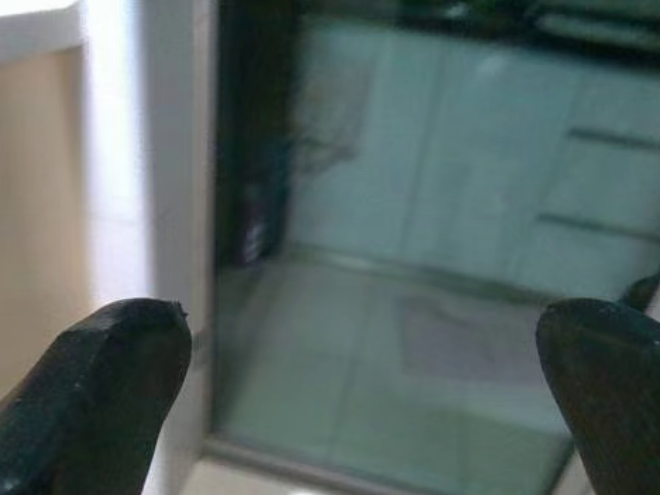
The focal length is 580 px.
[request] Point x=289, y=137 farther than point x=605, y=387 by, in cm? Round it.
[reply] Approx. 81 cm.
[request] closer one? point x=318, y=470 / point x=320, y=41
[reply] Point x=320, y=41.
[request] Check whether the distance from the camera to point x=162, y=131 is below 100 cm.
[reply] Yes.
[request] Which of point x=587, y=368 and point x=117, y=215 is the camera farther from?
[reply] Point x=117, y=215.
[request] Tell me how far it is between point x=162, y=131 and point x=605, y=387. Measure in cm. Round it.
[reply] Approx. 61 cm.
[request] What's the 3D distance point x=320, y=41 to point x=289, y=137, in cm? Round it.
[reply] Approx. 15 cm.
